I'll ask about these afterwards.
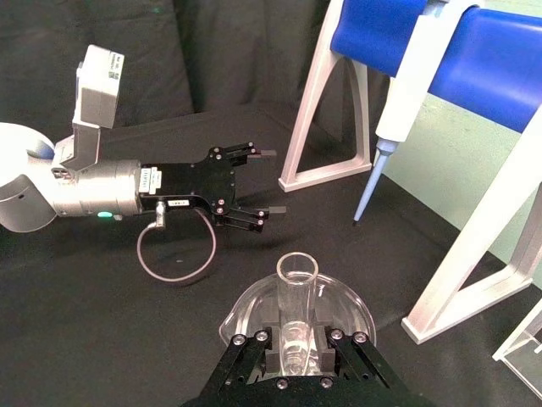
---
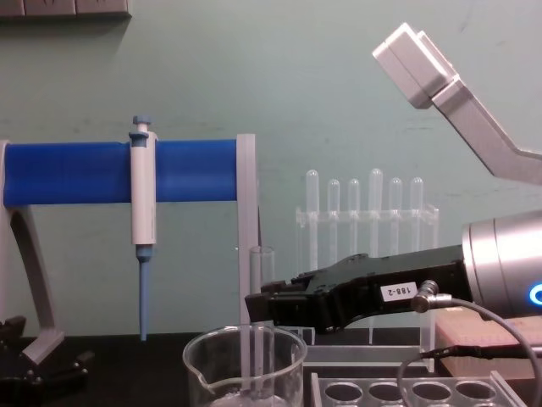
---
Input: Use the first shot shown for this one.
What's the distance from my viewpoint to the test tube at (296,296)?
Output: 5.9 in.
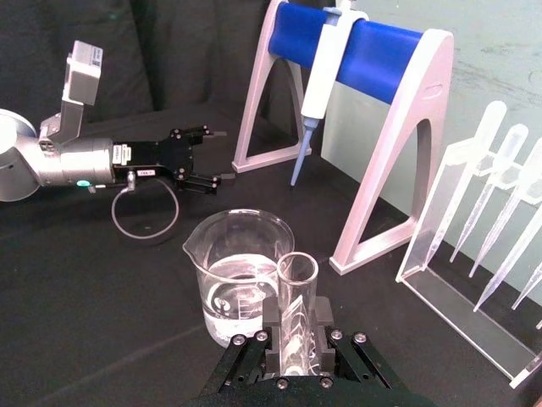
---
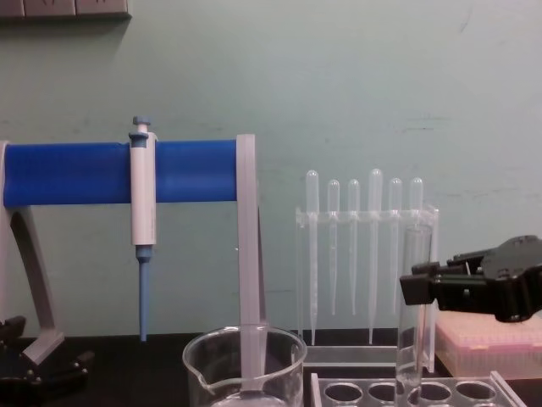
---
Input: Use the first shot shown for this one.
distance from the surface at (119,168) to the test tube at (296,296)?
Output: 9.8 in.
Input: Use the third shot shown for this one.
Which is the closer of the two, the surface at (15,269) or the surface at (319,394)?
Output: The surface at (319,394).
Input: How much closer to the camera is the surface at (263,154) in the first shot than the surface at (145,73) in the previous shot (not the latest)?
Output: 14.7 in.
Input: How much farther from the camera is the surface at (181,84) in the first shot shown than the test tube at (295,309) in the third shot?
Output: 21.8 in.
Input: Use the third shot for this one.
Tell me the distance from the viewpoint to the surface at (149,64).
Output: 30.2 in.
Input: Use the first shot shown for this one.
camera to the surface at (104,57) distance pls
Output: 8.9 in.
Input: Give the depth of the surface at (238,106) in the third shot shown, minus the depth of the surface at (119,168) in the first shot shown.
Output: 21.2 in.
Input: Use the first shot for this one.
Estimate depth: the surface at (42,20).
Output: 21.7 in.
